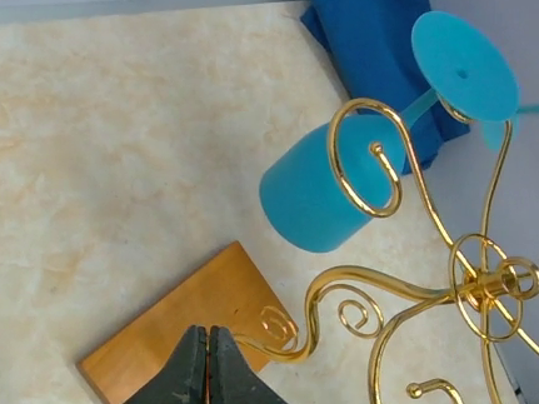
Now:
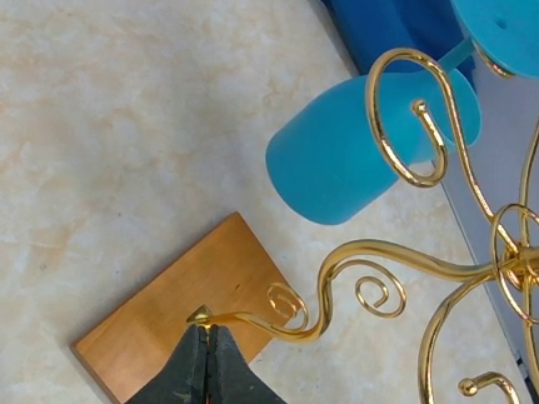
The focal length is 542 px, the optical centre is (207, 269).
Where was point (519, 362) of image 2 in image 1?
[517, 391]
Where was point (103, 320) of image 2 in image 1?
[107, 340]
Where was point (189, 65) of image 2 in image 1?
[194, 104]
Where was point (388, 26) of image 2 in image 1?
[384, 69]
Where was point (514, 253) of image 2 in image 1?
[473, 277]
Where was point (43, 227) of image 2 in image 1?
[54, 252]
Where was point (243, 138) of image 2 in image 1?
[244, 171]
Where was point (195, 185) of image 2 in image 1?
[198, 215]
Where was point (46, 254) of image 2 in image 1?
[57, 278]
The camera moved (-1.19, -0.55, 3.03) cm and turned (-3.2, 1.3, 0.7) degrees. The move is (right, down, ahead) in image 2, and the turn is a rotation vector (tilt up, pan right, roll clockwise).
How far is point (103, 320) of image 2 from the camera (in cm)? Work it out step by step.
In image 1: (107, 340)
Lens distortion: small
With the camera's turn undone = (107, 340) rotated by (3.2, -1.3, -0.7) degrees = (96, 311)
Shift in y = 311 - 320 = -9 px, too small to triangulate
Depth ≈ 45.9 cm
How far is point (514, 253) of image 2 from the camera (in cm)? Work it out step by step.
In image 1: (473, 277)
Lens distortion: small
With the camera's turn undone = (473, 277) rotated by (3.2, -1.3, -0.7) degrees = (458, 244)
Shift in x = 458 - 514 = -56 px
Pixels from centre = 458 - 207 = 251 px
Depth = (focal length * move right - pixels from centre * move ahead) / shift = (542 * (-1.19) - 251 * 3.03) / (-56) = (-644.98 - 760.53) / (-56) = -1405.51 / (-56) = 25.1 cm
